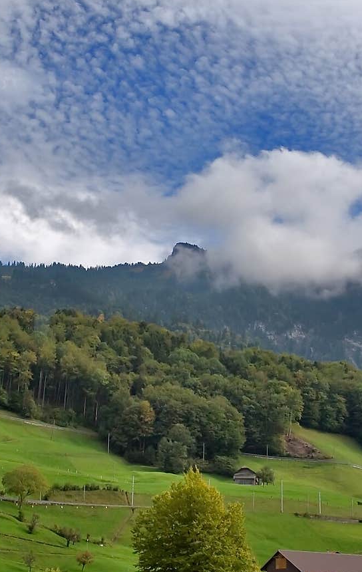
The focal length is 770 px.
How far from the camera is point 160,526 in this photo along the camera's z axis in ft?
152

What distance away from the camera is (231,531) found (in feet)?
153

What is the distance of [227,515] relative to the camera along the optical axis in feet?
156

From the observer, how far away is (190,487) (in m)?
47.5

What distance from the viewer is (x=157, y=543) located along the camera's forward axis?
46.1m

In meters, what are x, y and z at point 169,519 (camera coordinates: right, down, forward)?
(-0.72, 14.16, 46.62)

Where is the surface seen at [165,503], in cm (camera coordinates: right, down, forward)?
(-98, 1354, 4771)

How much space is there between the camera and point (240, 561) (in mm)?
45288

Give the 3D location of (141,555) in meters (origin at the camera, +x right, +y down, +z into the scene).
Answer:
(-2.42, 16.40, 46.75)

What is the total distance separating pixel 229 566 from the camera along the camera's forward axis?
4439 cm

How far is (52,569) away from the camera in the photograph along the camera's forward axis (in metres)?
78.2

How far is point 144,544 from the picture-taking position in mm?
46632
